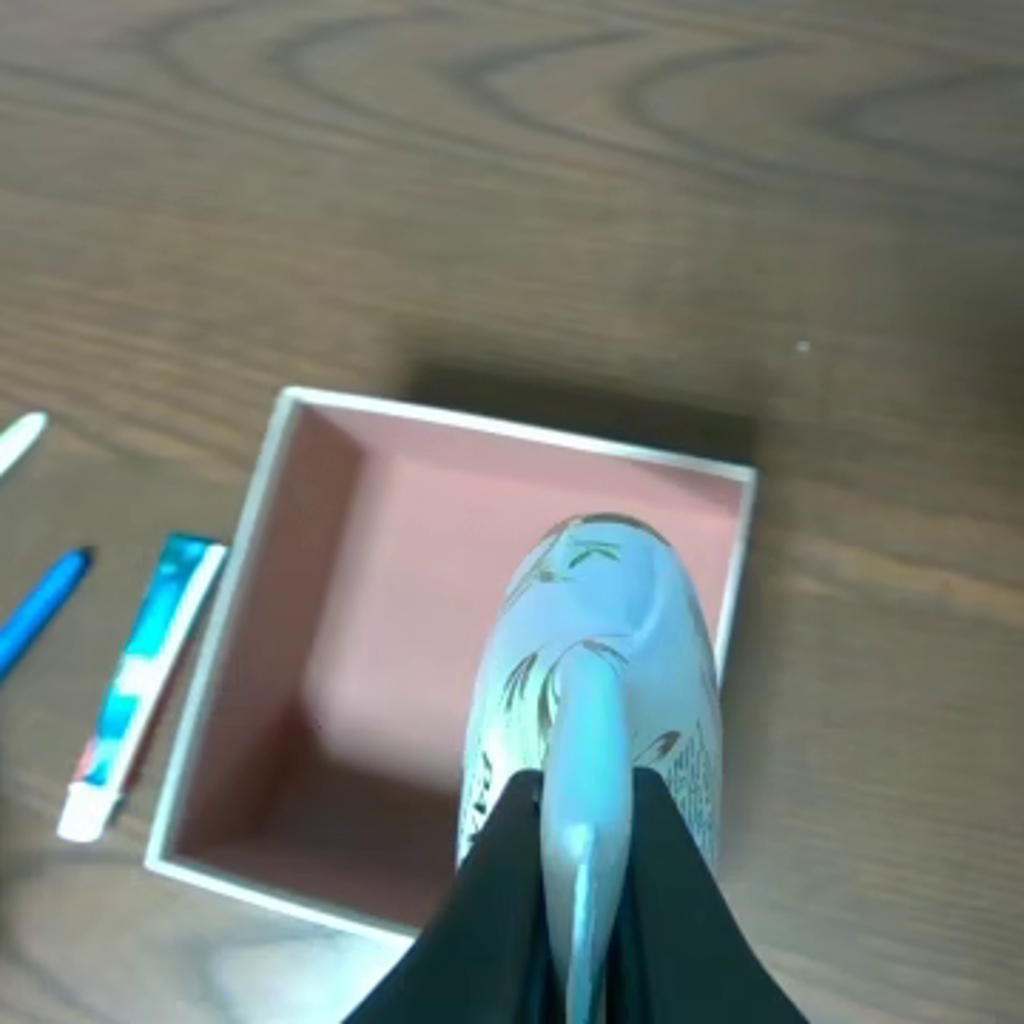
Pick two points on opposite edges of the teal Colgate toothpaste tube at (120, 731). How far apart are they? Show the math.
Real size: about 14.8 cm
Endpoints: (75, 840), (200, 538)
Size in the image = sqrt((200 - 75)^2 + (840 - 538)^2) = 327 px
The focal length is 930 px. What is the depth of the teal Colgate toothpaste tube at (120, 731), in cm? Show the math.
Depth = focal length * real size / size in the image = 930 * 14.8 / 327 = 42.1 cm
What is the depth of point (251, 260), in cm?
49.3
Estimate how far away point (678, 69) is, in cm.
48.8
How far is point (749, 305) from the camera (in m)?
0.453
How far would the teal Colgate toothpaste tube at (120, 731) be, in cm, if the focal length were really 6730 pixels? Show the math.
Depth = focal length * real size / size in the image = 6730 * 14.8 / 327 = 304.6 cm
